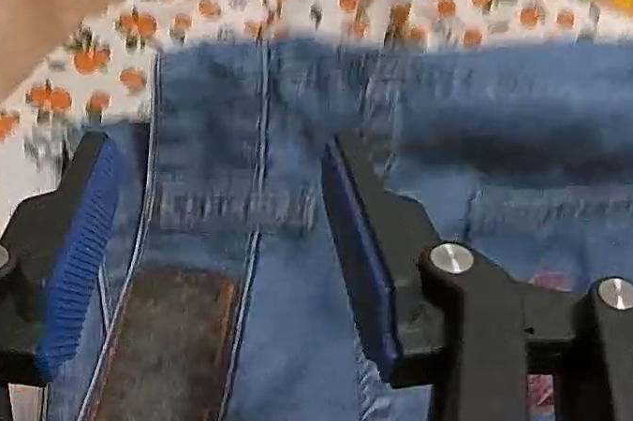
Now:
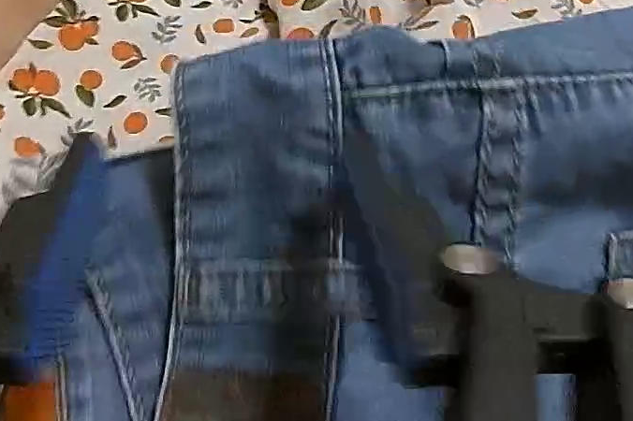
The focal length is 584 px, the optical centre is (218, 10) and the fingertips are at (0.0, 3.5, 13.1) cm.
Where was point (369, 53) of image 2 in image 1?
[291, 50]
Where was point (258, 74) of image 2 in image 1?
[212, 61]
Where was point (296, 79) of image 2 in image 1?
[238, 64]
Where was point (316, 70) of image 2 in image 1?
[253, 59]
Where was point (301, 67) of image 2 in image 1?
[242, 57]
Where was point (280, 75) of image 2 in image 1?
[227, 61]
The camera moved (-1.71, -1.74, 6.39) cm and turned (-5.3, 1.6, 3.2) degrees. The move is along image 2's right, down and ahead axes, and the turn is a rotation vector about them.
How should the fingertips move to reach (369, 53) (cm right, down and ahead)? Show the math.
Match in image 1: (291, 50)
Lens distortion: small
Corrected for the turn = (291, 50) rotated by (5.3, -1.6, -3.2) degrees = (275, -8)
Shift in x = 275 - 369 = -94 px
Pixels from centre = 275 - 218 = 57 px
Depth = (focal length * move right - pixels from centre * move ahead) / shift = (584 * (-1.71) - 57 * 6.39) / (-94) = (-998.64 - 364.23) / (-94) = -1362.87 / (-94) = 14.5 cm
Right of the camera = (x - centre x) * depth / focal length = (369 - 218) * 14.5 / 584 = 3.7 cm
Down from the camera = (y - centre y) * depth / focal length = (53 - 10) * 14.5 / 584 = 1.1 cm
From the fingertips = (right, down, depth) - fingertips = (3.7, 1.1, 14.5) - (0.0, 3.5, 13.1) = (3.7, -2.4, 1.4) cm
Is that point where the fingertips would close? no
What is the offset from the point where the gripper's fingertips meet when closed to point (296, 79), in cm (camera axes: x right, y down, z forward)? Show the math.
Match in image 1: (238, 64)
Lens distortion: small
Corrected for the turn = (238, 64) rotated by (5.3, -1.6, -3.2) degrees = (223, 9)
Shift in x = 223 - 296 = -73 px
Pixels from centre = 223 - 218 = 5 px
Depth = (focal length * move right - pixels from centre * move ahead) / shift = (584 * (-1.71) - 5 * 6.39) / (-73) = (-998.64 - 31.95) / (-73) = -1030.59 / (-73) = 14.1 cm
Right of the camera = (x - centre x) * depth / focal length = (296 - 218) * 14.1 / 584 = 1.9 cm
Down from the camera = (y - centre y) * depth / focal length = (79 - 10) * 14.1 / 584 = 1.7 cm
From the fingertips = (right, down, depth) - fingertips = (1.9, 1.7, 14.1) - (0.0, 3.5, 13.1) = (1.9, -1.8, 1.0) cm
Is that point where the fingertips would close? maybe
